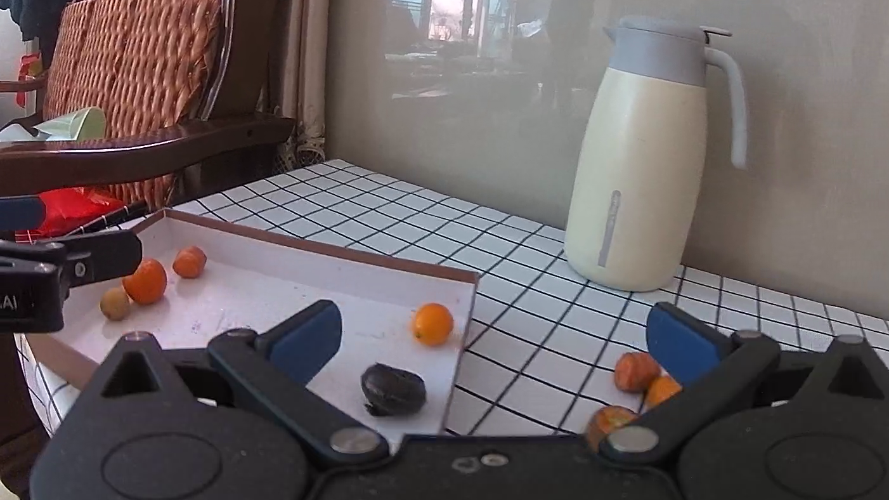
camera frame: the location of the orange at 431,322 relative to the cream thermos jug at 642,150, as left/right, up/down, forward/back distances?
185mm to the left, then 136mm down, then 81mm back

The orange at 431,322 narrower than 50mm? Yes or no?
yes

